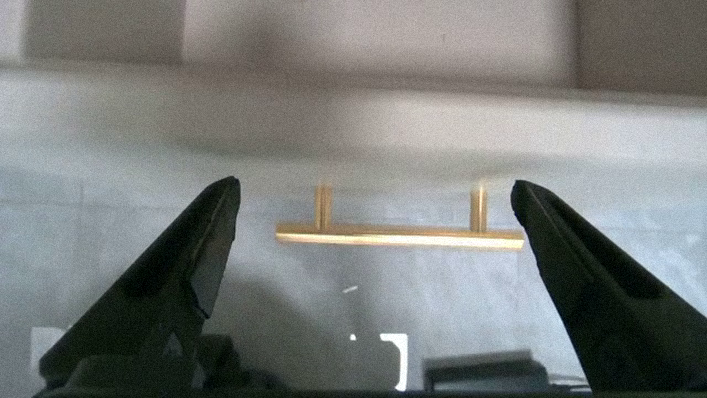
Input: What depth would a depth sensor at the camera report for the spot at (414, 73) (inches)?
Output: 11.7
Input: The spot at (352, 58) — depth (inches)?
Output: 11.6
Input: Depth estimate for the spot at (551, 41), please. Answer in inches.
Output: 11.9
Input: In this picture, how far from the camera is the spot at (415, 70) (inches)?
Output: 11.7
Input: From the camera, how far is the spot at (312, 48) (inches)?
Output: 11.5
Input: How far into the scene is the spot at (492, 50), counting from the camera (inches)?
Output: 11.8
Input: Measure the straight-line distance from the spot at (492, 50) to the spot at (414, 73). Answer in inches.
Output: 2.7
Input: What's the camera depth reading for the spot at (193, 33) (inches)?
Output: 11.3
